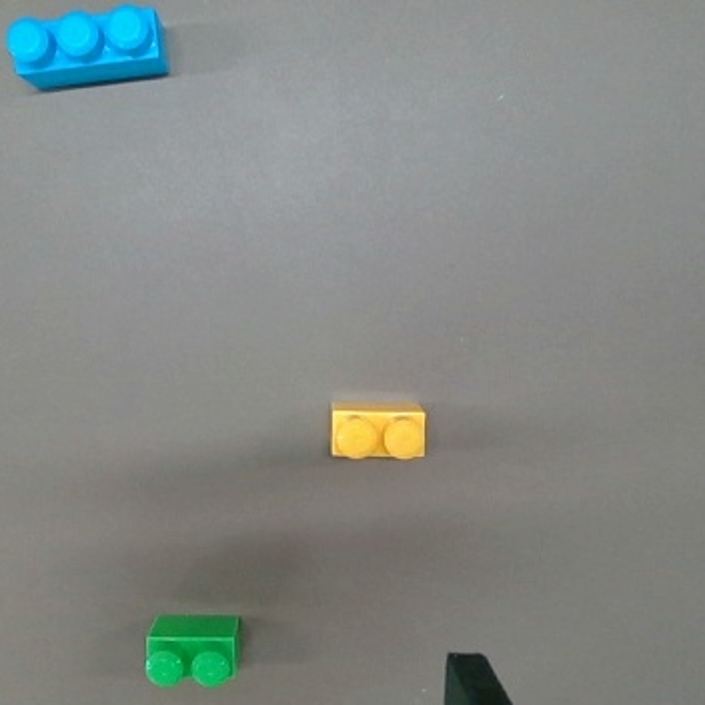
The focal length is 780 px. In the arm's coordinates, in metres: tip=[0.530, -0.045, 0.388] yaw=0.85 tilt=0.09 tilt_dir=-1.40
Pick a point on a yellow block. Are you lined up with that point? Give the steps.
Yellow block: pixel (367, 429)
Where the gripper would land: (284, 378)
Gap right in the picture ≈ 0.056 m
Gap up in the picture ≈ -0.028 m
Picture right, in the arm's axes = (cos(yaw), sin(yaw)) = (cos(0.85), sin(0.85)) = (0.660, 0.751)
Picture up, in the arm's axes = (-sin(yaw), cos(yaw)) = (-0.751, 0.660)
Move = gap right × picture right + gap up × picture up = 0.056 × (0.660, 0.751) + (-0.028) × (-0.751, 0.660) = (0.058, 0.024) m
Target = tip + move = (0.530, -0.045) + (0.058, 0.024) = (0.588, -0.021) m
Length of the move = √(0.058² + 0.024²) = 0.063 m
Lined up (within 0.02 m)? 0.063 ≥ 0.02, so no
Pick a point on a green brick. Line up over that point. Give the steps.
Green brick: pixel (197, 647)
Where the gripper would land: (284, 378)
Gap right in the picture ≈ -0.062 m
Gap up in the picture ≈ -0.184 m
Picture right, in the arm's axes = (cos(yaw), sin(yaw)) = (cos(0.85), sin(0.85)) = (0.660, 0.751)
Picture up, in the arm's axes = (-sin(yaw), cos(yaw)) = (-0.751, 0.660)
Move = gap right × picture right + gap up × picture up = -0.062 × (0.660, 0.751) + (-0.184) × (-0.751, 0.660) = (0.097, -0.168) m
Target = tip + move = (0.530, -0.045) + (0.097, -0.168) = (0.627, -0.213) m
Length of the move = √(0.097² + (-0.168)²) = 0.194 m
Lined up to begin with (within 0.02 m)? 0.194 ≥ 0.02, so no
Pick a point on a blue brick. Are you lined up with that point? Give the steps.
Blue brick: pixel (117, 47)
Where the gripper would land: (284, 378)
Gap right in the picture ≈ -0.099 m
Gap up in the picture ≈ 0.219 m
Picture right, in the arm's axes = (cos(yaw), sin(yaw)) = (cos(0.85), sin(0.85)) = (0.660, 0.751)
Picture up, in the arm's axes = (-sin(yaw), cos(yaw)) = (-0.751, 0.660)
Move = gap right × picture right + gap up × picture up = -0.099 × (0.660, 0.751) + 0.219 × (-0.751, 0.660) = (-0.230, 0.070) m
Target = tip + move = (0.530, -0.045) + (-0.230, 0.070) = (0.300, 0.025) m
Length of the move = √((-0.230)² + 0.070²) = 0.240 m
Lined up (within 0.02 m)? 0.240 ≥ 0.02, so no
